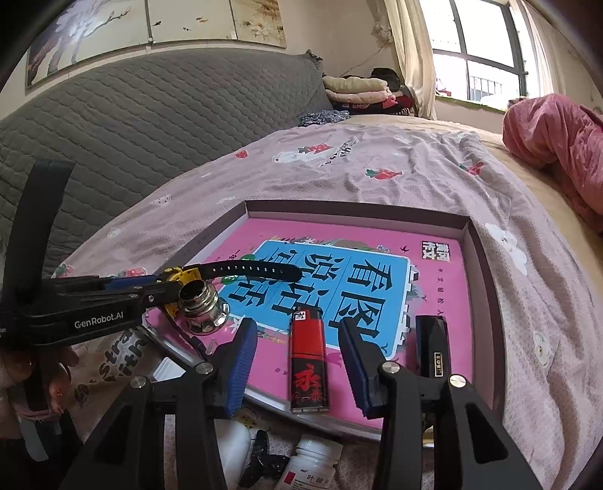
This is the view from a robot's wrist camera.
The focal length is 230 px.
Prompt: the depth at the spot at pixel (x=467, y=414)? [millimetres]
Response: Around 48 millimetres.

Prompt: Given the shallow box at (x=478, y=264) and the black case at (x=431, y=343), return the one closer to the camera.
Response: The black case.

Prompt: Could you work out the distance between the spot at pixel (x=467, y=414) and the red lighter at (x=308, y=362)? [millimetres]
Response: 101 millimetres

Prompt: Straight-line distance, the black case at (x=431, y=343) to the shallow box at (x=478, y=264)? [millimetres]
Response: Roughly 104 millimetres.

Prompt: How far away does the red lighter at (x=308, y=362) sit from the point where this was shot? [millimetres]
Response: The camera is 135 millimetres from the red lighter at (x=308, y=362).

